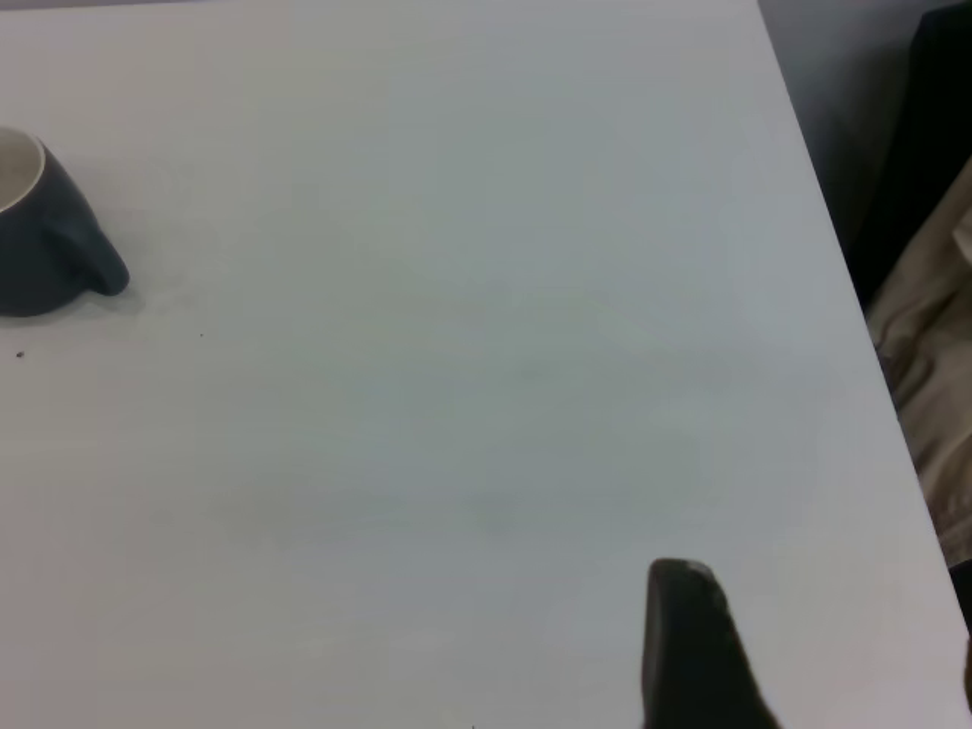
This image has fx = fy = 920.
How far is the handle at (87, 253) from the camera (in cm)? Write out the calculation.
True size ≈ 2.4 cm
Opposite edges: (76, 262), (107, 239)
Size in pixels = sqrt((107 - 76)^2 + (262 - 239)^2) = 39 px
Distance from the camera = focal length * true size / size in pixels = 920 * 2.4 / 39 = 56.6 cm
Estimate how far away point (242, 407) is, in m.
0.550
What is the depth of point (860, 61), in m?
1.010
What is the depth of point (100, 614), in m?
0.484
